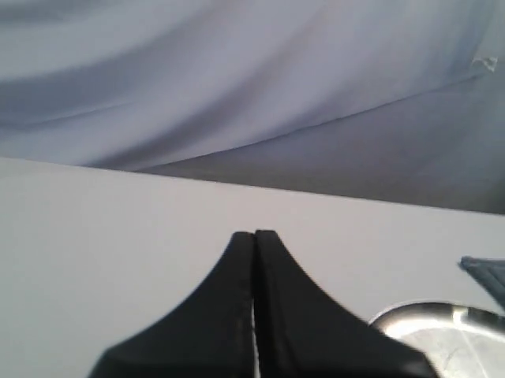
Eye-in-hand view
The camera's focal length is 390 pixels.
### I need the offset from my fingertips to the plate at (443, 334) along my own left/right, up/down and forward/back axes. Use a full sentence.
Getting the fingertips onto the plate at (443, 334) requires moving 199 mm to the right, 231 mm down and 223 mm forward.

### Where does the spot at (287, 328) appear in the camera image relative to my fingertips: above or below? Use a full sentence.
The spot at (287, 328) appears below the fingertips in the camera image.

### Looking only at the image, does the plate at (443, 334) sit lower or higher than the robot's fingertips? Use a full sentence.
The plate at (443, 334) is lower in the image.

